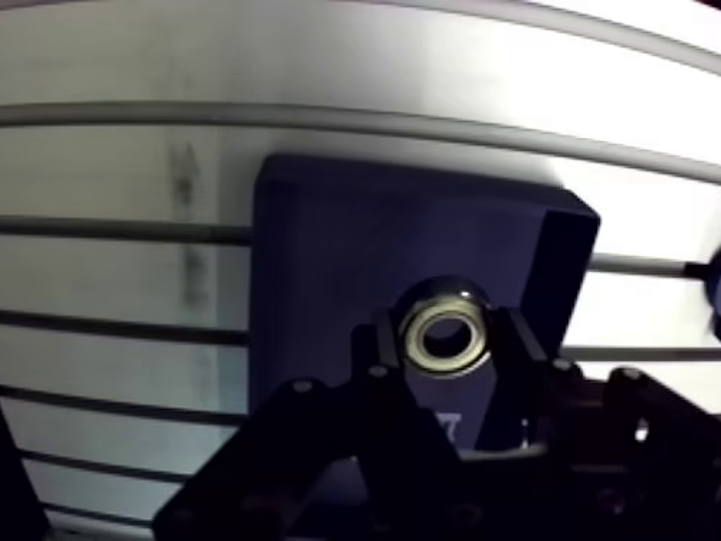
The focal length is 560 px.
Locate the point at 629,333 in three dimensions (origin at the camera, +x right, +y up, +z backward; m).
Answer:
(0.135, -0.031, -0.253)

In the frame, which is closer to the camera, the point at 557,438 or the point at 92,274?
the point at 557,438

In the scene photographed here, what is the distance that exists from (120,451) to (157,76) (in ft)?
0.66

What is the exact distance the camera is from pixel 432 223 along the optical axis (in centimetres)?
21.6

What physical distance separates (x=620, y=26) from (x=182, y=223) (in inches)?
7.78

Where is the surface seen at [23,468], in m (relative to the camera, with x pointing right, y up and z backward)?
(-0.209, -0.123, -0.281)

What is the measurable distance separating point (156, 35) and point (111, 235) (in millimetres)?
88

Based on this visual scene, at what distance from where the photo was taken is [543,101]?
20.0cm

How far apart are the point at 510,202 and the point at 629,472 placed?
12.4 cm

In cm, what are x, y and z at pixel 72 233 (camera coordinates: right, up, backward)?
(-12.6, 1.6, -21.8)

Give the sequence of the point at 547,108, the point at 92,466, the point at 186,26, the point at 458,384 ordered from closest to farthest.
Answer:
the point at 186,26 < the point at 547,108 < the point at 458,384 < the point at 92,466

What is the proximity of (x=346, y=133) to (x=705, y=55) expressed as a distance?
0.17 metres

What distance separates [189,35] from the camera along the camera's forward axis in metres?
0.18

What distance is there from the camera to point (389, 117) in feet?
0.68

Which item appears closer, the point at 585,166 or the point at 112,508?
the point at 585,166

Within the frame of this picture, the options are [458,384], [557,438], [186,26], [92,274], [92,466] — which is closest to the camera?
[557,438]

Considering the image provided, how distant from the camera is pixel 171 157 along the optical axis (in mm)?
203

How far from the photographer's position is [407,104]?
199 millimetres

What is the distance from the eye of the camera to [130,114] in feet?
0.66

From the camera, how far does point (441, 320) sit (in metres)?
0.17

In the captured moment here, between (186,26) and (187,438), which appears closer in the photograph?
(186,26)

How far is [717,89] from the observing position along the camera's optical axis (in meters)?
0.20

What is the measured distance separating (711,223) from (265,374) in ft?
0.73
